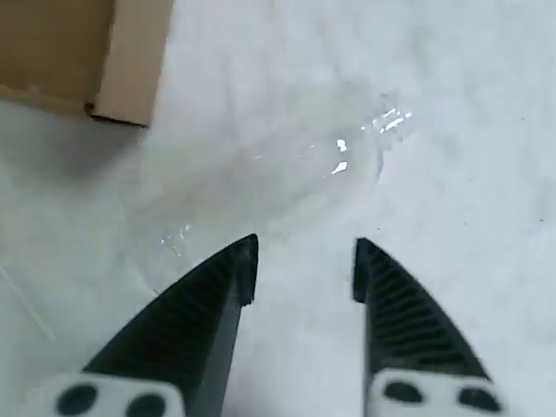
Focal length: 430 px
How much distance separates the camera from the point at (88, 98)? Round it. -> 8 in
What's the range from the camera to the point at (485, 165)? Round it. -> 7 in
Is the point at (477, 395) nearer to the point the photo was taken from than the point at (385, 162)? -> yes
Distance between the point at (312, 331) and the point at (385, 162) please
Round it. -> 3 in
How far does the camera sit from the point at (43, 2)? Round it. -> 8 in
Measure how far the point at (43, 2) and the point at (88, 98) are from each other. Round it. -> 2 in
